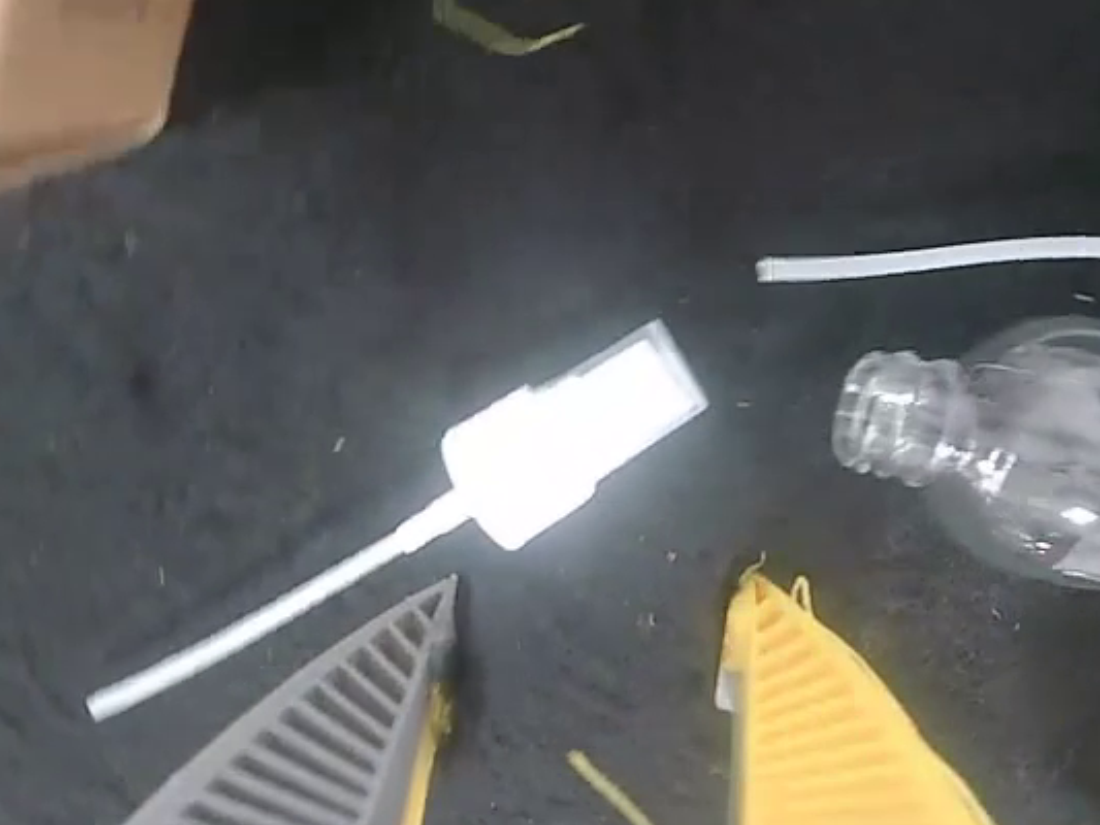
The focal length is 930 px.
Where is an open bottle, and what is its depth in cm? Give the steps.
Position in the image: (1086, 475)
Endpoints: (1030, 575), (1081, 316)
Span in pixels = √((1081 − 1030)² + (575 − 316)²) = 264 px
True span ≈ 4.8 cm
Distance = focal length × true span / span in pixels = 930 × 4.8 / 264 = 16.9 cm
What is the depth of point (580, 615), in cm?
19.1
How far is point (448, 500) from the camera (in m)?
0.184
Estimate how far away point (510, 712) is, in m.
0.201
